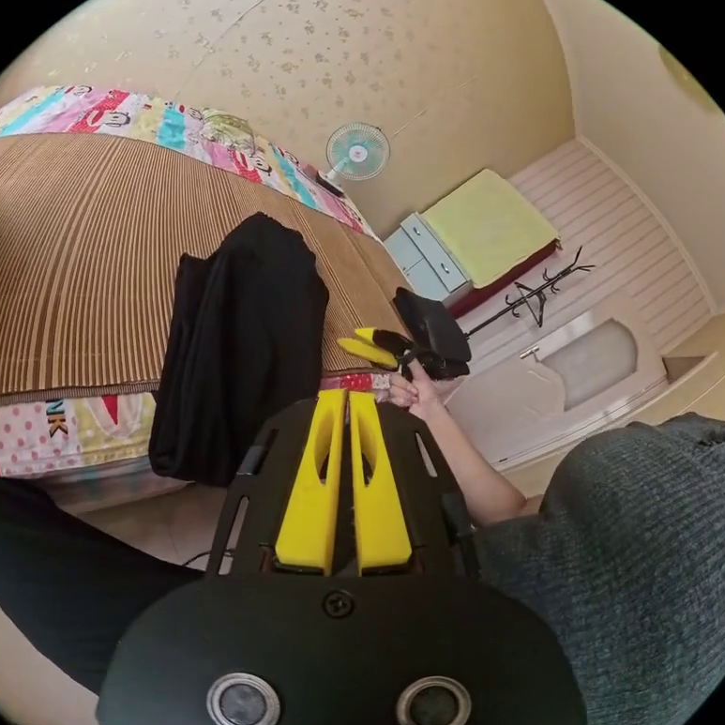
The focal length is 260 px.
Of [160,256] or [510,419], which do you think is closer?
[160,256]

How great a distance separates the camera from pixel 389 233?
2502 millimetres

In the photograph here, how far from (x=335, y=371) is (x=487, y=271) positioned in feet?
6.852

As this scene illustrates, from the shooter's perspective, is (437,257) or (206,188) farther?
(437,257)

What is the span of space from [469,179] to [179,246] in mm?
2768

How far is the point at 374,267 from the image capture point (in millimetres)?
1120

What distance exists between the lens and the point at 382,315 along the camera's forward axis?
0.889 m

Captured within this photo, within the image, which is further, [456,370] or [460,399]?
[460,399]

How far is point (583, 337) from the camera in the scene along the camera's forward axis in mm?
1906

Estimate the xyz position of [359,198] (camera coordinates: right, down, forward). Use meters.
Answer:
(-0.012, -1.383, 2.012)

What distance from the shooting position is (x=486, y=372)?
2.422 metres

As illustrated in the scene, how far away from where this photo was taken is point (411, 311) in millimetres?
1004

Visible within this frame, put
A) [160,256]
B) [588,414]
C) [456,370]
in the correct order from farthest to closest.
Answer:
[588,414]
[456,370]
[160,256]

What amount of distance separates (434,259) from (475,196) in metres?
0.825

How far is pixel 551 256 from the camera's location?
204.7cm

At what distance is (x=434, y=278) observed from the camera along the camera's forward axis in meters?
2.211

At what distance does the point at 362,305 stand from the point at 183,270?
0.544 m

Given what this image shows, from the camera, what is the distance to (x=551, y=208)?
2047 millimetres

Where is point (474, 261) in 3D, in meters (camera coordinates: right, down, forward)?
(0.978, -0.909, 2.152)

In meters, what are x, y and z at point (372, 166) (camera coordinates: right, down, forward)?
(0.074, -1.220, 1.408)

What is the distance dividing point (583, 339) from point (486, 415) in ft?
3.913

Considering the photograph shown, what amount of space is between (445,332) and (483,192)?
205.4 cm

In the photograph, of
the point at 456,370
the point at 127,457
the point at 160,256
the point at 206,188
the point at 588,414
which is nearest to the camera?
the point at 127,457
